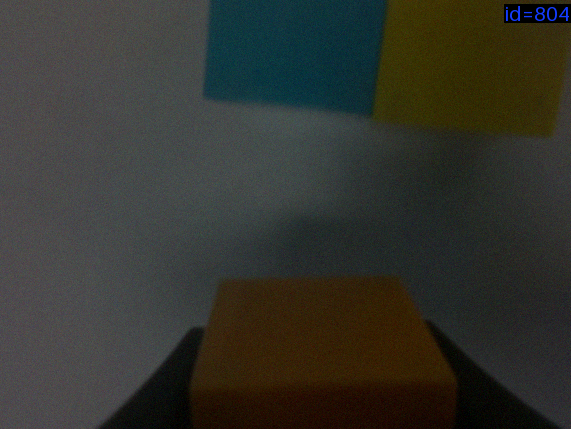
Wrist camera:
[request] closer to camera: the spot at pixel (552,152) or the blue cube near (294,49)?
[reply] The blue cube near (294,49)
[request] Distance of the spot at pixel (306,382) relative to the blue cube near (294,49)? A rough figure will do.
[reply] 75 millimeters
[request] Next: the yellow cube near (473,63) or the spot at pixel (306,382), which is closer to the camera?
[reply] The spot at pixel (306,382)
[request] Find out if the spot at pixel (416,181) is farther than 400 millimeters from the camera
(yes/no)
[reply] No
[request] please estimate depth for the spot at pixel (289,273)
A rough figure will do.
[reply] 180 millimeters
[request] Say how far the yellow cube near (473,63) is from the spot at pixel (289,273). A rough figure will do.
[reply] 88 millimeters
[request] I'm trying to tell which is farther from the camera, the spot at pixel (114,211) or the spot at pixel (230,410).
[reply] The spot at pixel (114,211)
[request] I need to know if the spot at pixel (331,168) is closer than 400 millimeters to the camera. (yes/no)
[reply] Yes
